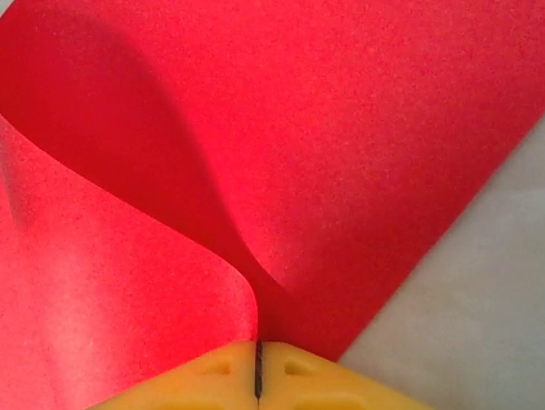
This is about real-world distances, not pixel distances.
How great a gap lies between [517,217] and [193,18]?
61 millimetres

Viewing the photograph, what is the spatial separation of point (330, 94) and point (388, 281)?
30 mm

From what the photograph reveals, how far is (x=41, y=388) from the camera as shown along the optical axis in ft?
0.445

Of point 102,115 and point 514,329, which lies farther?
point 102,115

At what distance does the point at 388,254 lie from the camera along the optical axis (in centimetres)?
7.9

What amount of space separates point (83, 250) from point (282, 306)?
0.046 meters

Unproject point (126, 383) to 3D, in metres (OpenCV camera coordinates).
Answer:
(-0.030, 0.037, 0.106)

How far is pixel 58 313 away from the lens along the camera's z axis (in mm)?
114

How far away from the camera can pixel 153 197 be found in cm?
9.7

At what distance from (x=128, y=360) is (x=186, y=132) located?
4.9cm

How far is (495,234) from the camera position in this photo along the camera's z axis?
71 millimetres

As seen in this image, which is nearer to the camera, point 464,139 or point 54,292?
point 464,139

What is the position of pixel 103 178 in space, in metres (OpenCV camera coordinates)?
(-0.034, -0.005, 0.102)

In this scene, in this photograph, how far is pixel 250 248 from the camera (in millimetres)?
90

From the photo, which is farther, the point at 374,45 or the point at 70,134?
the point at 70,134

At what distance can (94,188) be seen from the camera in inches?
4.06

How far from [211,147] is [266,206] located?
0.015 m

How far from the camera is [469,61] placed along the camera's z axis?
68 mm

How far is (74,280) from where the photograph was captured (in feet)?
0.356

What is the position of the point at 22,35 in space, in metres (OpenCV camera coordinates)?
(-0.056, -0.038, 0.109)
